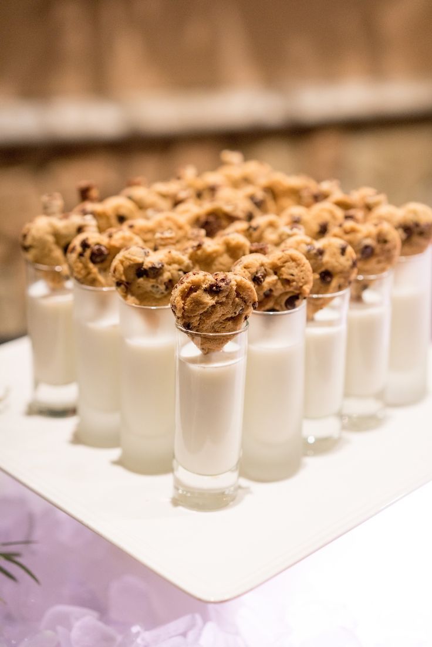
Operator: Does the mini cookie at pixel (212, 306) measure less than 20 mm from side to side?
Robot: no
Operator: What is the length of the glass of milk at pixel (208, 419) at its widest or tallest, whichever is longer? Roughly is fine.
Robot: 103 mm
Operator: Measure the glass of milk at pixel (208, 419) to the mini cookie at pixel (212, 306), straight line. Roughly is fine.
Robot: 72 mm
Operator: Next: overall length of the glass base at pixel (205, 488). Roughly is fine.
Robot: 38 mm
